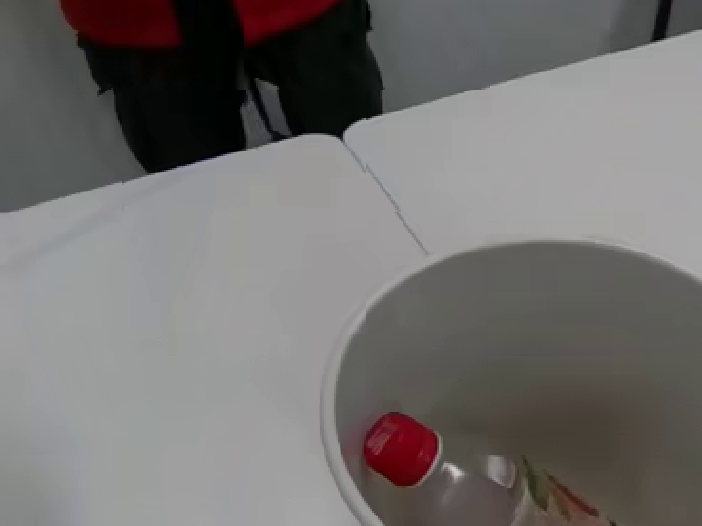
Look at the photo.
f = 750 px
Q: What's the minimum gripper opening that fits around the red cap? Use centimeters. Reply in plain English.
A: Best guess: 3.5 centimeters.
Q: Say the depth of the red cap. Use centimeters. Reply in plain English.
A: Its depth is about 36.7 centimeters.
